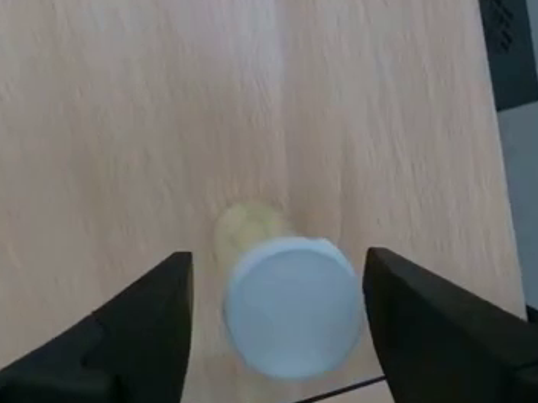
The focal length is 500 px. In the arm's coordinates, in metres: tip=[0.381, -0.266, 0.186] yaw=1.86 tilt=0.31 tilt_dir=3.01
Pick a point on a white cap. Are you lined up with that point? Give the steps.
White cap: at (291, 303)
Spot straight below the gripper: (280, 273)
Gap right in the picture ≈ -0.002 m
Gap up in the picture ≈ -0.002 m
Picture right, in the arm's axes = (cos(yaw), sin(yaw)) = (cos(1.86), sin(1.86)) = (-0.285, 0.958)
Picture up, in the arm's axes = (-sin(yaw), cos(yaw)) = (-0.958, -0.285)
Move = gap right × picture right + gap up × picture up = -0.002 × (-0.285, 0.958) + (-0.002) × (-0.958, -0.285) = (0.002, -0.001) m
Goal = tip + move = (0.381, -0.266) + (0.002, -0.001) = (0.383, -0.267) m
Distance to move = √(0.002² + (-0.001)²) = 0.002 m
Lined up (within 0.02 m)? 0.002 < 0.02, so yes
